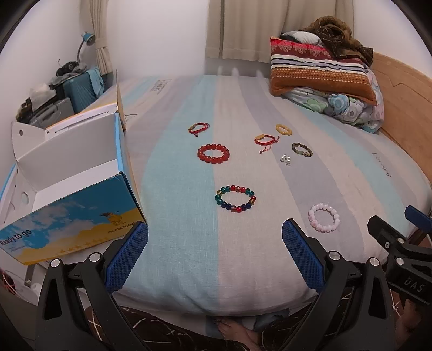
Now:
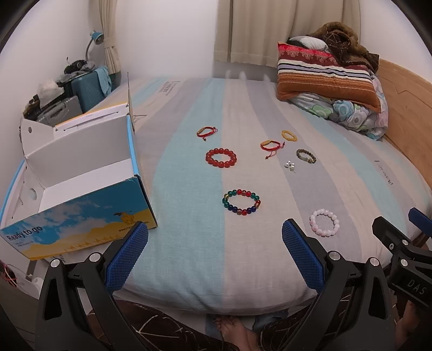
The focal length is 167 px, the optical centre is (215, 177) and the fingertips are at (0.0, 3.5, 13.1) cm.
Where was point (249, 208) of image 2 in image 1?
[244, 204]
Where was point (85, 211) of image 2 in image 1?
[71, 213]
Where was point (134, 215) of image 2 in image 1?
[122, 215]
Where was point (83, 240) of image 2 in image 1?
[72, 243]
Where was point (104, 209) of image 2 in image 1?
[90, 209]
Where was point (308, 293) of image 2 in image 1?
[309, 292]
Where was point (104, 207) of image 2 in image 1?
[90, 208]
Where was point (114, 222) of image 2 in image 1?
[102, 223]
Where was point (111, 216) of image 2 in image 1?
[98, 217]
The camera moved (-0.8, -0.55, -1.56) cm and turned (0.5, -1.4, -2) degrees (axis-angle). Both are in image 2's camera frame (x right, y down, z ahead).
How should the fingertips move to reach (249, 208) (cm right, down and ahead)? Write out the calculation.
Match in image 1: (244, 204)
Lens distortion: small
Without the rotation = (244, 204) rotated by (-0.5, 1.4, 2) degrees = (247, 207)
Parallax in x = 247 − 249 = -2 px, too small to triangulate
Depth ≈ 29.5 cm
Right of the camera ≈ 6.3 cm
Down from the camera ≈ 5.5 cm
From the fingertips = (right, down, depth) − fingertips = (6.3, 5.5, 29.5) − (0.0, 3.5, 13.1) = (6.3, 2.0, 16.4) cm
Is that point where the fingertips would close? no
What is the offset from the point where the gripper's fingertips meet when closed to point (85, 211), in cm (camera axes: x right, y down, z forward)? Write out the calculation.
Match in image 1: (71, 213)
Lens distortion: too large to triangulate
Depth ≈ 16.9 cm
Right of the camera ≈ -17.4 cm
Down from the camera ≈ 4.6 cm
From the fingertips = (right, down, depth) − fingertips = (-17.4, 4.6, 16.9) − (0.0, 3.5, 13.1) = (-17.4, 1.1, 3.8) cm
Is that point where the fingertips would close? no
